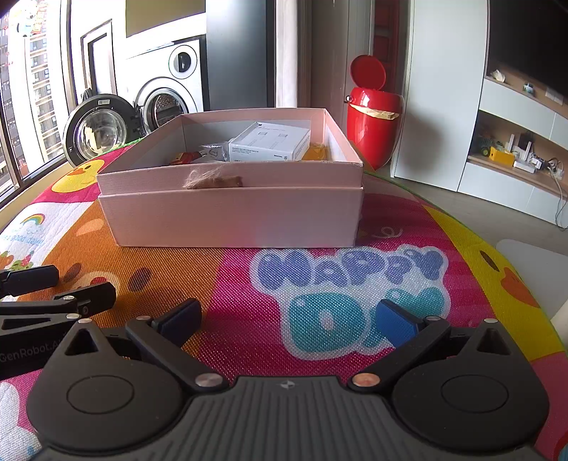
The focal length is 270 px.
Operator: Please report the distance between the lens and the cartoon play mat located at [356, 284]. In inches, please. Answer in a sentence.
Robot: The scene depth at the cartoon play mat located at [356, 284] is 6.7 inches.
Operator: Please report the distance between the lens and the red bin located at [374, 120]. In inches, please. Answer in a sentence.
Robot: The scene depth at the red bin located at [374, 120] is 39.5 inches.
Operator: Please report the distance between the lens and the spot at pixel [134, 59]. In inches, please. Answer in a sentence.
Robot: The scene depth at the spot at pixel [134, 59] is 44.4 inches.
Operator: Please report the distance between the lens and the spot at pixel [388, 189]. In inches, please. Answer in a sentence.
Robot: The scene depth at the spot at pixel [388, 189] is 11.1 inches.
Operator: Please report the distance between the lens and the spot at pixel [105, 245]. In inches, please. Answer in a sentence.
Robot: The scene depth at the spot at pixel [105, 245] is 8.1 inches.
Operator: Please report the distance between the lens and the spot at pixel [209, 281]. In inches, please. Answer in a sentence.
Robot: The scene depth at the spot at pixel [209, 281] is 6.9 inches.
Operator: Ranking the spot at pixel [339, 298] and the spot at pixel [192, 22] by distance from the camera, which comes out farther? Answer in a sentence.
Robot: Checking the spot at pixel [339, 298] against the spot at pixel [192, 22], the farther from the camera turns out to be the spot at pixel [192, 22].
